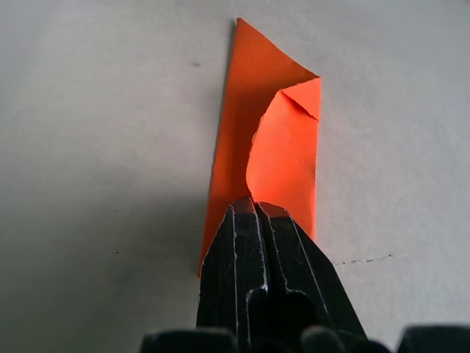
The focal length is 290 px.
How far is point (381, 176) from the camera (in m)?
0.140
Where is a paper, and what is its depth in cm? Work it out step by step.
Position in the image: (273, 161)
Edges: (217, 140), (315, 154)
Apparent size = sqrt((315 - 217)**2 + (154 - 140)**2) = 99 px
True size ~ 4.5 cm
Distance from the camera = focal length * true size / apparent size = 290 * 4.5 / 99 = 13.2 cm
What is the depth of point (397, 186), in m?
0.140
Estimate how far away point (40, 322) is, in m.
0.077
